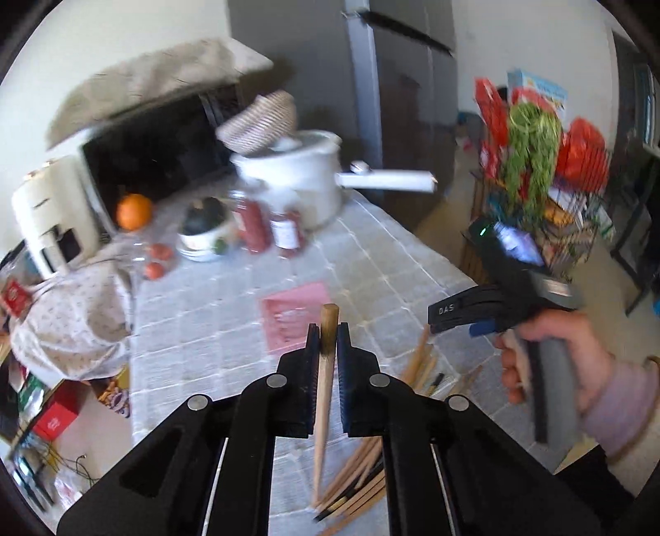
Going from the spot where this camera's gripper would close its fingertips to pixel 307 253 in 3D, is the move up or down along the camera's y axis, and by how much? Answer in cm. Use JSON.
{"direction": "up", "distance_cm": 6.7}

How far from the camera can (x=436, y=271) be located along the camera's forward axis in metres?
0.437

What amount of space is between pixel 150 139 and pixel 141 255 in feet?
0.924

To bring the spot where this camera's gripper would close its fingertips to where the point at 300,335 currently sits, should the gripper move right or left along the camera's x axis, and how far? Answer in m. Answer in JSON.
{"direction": "left", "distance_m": 0.033}

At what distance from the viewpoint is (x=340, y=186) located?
1.817ft

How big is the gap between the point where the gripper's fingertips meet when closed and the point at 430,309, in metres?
0.169

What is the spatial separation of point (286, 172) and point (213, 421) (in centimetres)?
46.0

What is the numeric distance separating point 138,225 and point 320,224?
41.0cm

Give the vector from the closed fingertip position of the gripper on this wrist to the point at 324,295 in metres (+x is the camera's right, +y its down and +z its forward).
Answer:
(-0.007, -0.004, 0.173)

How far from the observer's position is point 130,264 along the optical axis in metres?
0.516

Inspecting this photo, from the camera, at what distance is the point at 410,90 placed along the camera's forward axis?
62.7 centimetres

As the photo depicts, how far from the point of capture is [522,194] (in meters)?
0.365

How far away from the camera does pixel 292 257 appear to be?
507 millimetres

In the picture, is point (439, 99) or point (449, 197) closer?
point (439, 99)

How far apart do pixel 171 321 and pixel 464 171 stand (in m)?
1.990

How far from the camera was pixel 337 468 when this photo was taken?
0.222 m

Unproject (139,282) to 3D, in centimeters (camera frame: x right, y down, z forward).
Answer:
(-46.9, 3.2, 49.7)

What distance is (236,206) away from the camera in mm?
455

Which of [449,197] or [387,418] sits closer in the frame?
[387,418]

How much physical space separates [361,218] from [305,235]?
0.451 ft

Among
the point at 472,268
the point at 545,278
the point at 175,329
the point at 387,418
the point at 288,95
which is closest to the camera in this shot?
the point at 387,418

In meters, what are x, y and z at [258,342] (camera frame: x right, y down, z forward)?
(-0.109, 0.111, 0.366)

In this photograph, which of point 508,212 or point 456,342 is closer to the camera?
point 456,342

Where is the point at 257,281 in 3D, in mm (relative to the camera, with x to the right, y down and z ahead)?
(-137, 22, 466)

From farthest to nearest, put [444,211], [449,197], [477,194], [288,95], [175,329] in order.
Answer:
[449,197] > [444,211] > [477,194] > [288,95] > [175,329]

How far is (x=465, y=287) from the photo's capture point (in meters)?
0.398

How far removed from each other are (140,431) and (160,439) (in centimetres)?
36.6
